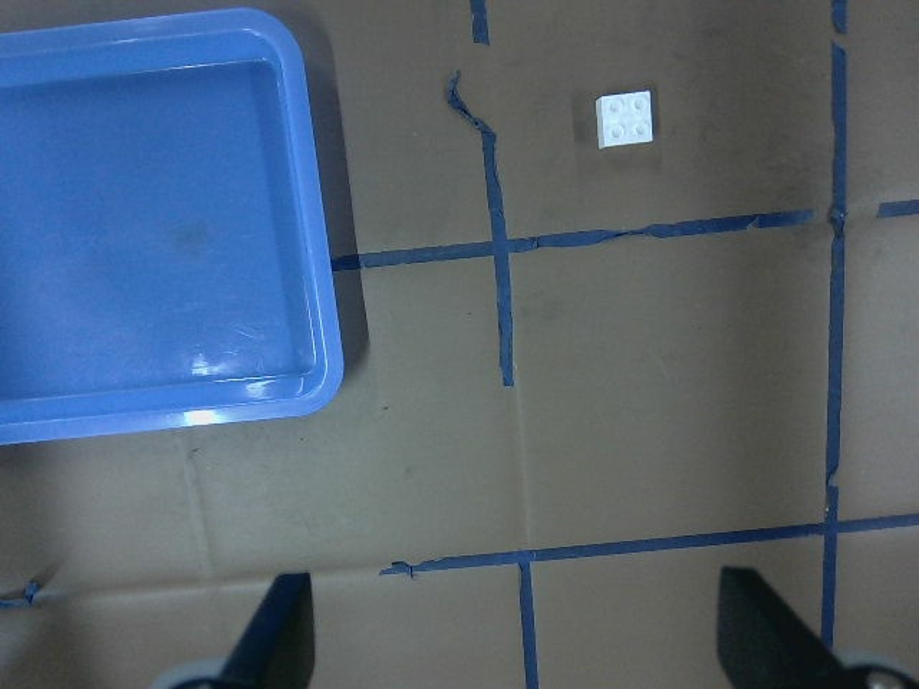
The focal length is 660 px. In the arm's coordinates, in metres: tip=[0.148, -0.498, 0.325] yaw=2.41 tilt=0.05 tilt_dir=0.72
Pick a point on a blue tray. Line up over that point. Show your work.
Blue tray: at (167, 297)
Going straight down, the gripper lands at: (483, 359)
Gap right in the picture ≈ -0.226 m
Gap up in the picture ≈ 0.048 m
Picture right, in the arm's axes = (cos(yaw), sin(yaw)) = (cos(2.41), sin(2.41)) = (-0.744, 0.668)
Picture up, in the arm's axes = (-sin(yaw), cos(yaw)) = (-0.668, -0.744)
Move = gap right · picture right + gap up · picture up = -0.226 · (-0.744, 0.668) + 0.048 · (-0.668, -0.744) = (0.136, -0.187) m
New position = tip + move = (0.148, -0.498) + (0.136, -0.187) = (0.284, -0.685) m
Distance to move = √(0.136² + (-0.187)²) = 0.231 m
Lined up before the move (within 0.02 m)? 0.231 ≥ 0.02, so no
